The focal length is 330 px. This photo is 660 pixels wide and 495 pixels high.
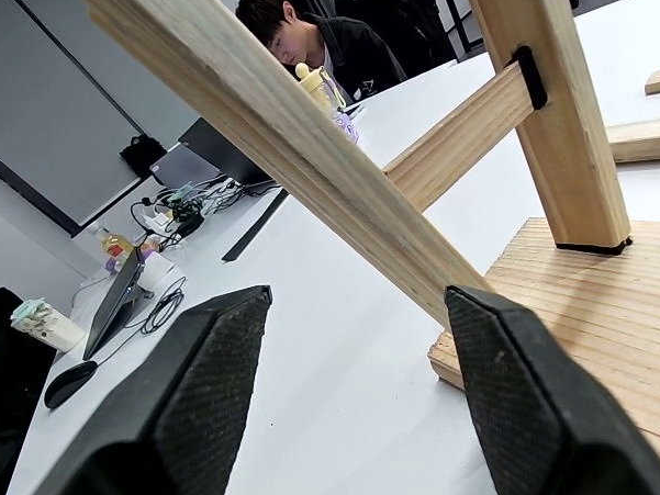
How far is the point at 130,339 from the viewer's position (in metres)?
0.652

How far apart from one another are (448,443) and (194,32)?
21.6cm

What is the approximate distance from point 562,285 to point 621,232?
41 mm

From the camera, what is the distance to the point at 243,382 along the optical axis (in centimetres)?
8.1

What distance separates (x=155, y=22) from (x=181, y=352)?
8.2 centimetres

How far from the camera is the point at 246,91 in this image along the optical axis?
97 millimetres

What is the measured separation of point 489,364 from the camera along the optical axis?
0.226ft

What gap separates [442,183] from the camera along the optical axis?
144 mm

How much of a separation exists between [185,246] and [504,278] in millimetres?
932

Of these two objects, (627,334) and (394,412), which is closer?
(627,334)

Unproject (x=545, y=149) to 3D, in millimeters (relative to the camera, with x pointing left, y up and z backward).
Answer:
(-117, 53, -180)

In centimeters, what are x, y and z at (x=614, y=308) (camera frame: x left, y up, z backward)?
(-14.6, -3.1, -16.1)

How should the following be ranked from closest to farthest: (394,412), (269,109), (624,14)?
1. (269,109)
2. (394,412)
3. (624,14)

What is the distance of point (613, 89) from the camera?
343mm

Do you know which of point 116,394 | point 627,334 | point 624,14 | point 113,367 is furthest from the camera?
point 113,367

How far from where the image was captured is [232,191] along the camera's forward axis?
3.911 feet

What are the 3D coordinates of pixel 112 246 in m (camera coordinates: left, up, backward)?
(0.603, 0.001, -0.965)

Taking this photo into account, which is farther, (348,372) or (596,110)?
(348,372)

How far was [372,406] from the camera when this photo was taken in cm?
22.8

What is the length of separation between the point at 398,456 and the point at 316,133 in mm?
189

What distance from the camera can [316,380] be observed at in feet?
0.918
